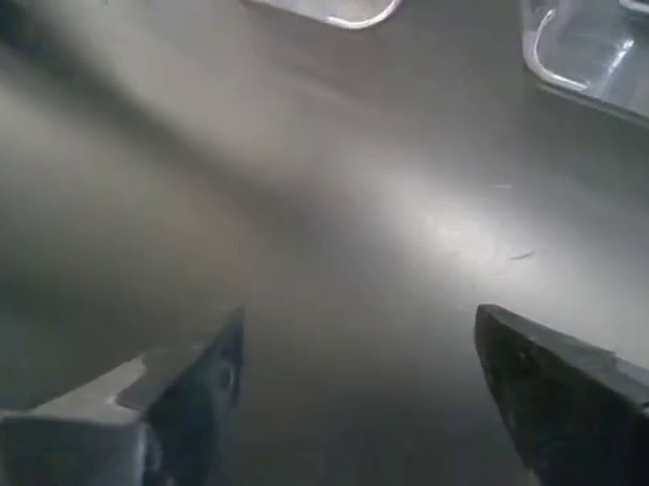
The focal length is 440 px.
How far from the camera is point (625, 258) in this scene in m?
0.20

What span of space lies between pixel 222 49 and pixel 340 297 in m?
0.22

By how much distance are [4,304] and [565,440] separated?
1.274ft

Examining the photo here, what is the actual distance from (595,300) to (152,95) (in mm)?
332

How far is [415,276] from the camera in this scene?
9.18 inches

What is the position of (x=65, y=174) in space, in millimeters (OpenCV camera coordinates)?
(-211, -56, 354)

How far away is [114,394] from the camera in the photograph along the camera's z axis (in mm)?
61

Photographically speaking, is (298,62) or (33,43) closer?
(298,62)

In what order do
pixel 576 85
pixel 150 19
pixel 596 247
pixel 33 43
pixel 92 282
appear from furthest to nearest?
1. pixel 33 43
2. pixel 150 19
3. pixel 92 282
4. pixel 576 85
5. pixel 596 247

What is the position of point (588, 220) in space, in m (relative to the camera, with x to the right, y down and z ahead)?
(0.128, -0.011, 0.212)

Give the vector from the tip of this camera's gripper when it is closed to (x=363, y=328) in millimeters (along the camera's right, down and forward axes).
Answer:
(11, 27, 125)

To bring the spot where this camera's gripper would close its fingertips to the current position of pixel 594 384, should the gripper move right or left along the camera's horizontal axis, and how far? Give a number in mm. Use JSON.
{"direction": "right", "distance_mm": 31}

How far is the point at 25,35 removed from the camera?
43.7 cm

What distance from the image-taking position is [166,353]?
76 millimetres

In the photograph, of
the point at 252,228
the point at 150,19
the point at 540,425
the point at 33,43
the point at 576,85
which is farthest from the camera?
the point at 33,43

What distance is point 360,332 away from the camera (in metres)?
0.23

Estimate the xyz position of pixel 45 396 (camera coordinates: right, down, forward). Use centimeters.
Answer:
(-19.1, 10.5, 29.4)

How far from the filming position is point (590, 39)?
236mm

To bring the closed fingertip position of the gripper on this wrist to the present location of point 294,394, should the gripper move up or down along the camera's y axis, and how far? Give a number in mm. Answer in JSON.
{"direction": "down", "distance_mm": 63}

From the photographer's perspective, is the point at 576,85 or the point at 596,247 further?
the point at 576,85

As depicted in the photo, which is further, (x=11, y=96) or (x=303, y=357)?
(x=11, y=96)

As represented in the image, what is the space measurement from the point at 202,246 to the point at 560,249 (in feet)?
0.68

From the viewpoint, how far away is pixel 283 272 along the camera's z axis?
0.26m

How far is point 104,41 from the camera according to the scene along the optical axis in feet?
1.27

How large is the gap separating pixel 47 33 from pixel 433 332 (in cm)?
45.9

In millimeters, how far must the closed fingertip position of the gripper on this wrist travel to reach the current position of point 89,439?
71
